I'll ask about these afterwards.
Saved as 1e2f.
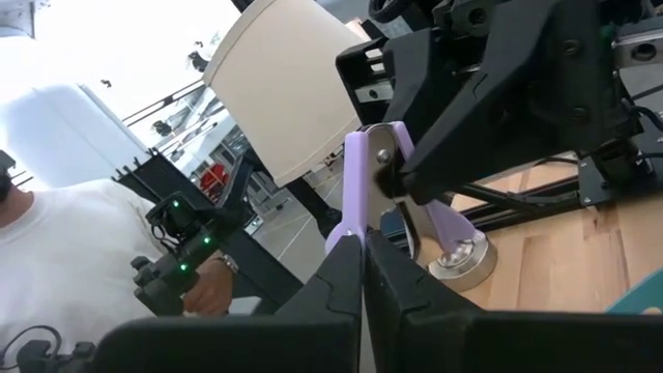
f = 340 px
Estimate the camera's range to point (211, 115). Approximately 515.6 cm.
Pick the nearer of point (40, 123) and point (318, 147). Point (318, 147).
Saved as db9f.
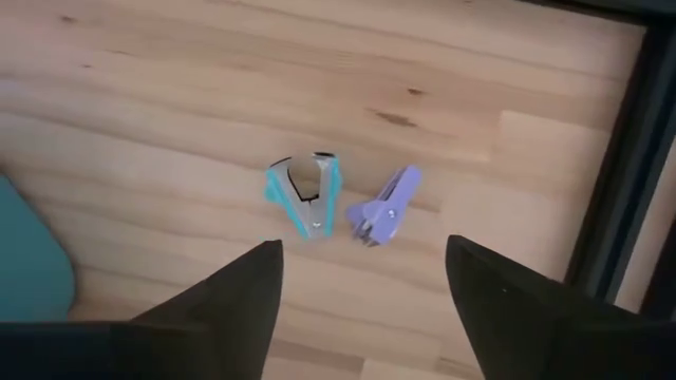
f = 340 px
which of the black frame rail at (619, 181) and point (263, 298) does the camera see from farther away The black frame rail at (619, 181).
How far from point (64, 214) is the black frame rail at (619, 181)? Approximately 36.0 cm.
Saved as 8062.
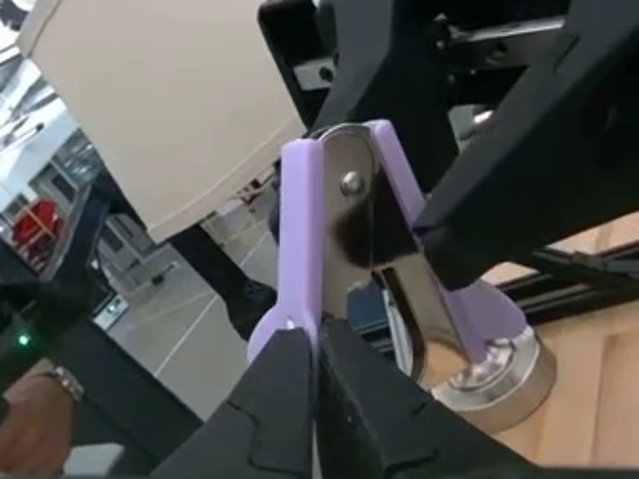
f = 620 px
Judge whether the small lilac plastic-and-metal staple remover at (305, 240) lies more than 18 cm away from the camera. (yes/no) No.
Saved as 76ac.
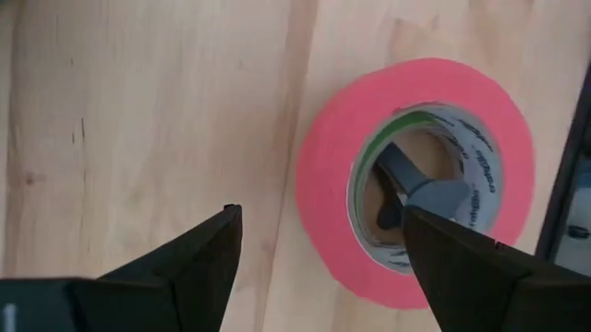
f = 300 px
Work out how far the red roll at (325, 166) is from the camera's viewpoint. Approximately 12.6 cm.
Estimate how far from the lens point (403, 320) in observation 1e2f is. Approximately 6.2 cm.
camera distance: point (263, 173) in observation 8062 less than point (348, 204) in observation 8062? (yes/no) No.
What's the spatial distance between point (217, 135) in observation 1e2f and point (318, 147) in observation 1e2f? Approximately 499.3 cm.
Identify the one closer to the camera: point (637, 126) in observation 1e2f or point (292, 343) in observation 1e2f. Point (292, 343) in observation 1e2f.
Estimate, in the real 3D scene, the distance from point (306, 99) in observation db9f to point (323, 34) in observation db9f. Approximately 4.1 cm.
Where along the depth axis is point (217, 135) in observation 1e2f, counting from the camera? Approximately 509.0 cm.
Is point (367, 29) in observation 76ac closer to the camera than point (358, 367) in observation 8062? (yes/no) No.
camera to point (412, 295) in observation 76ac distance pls Approximately 14.5 cm.
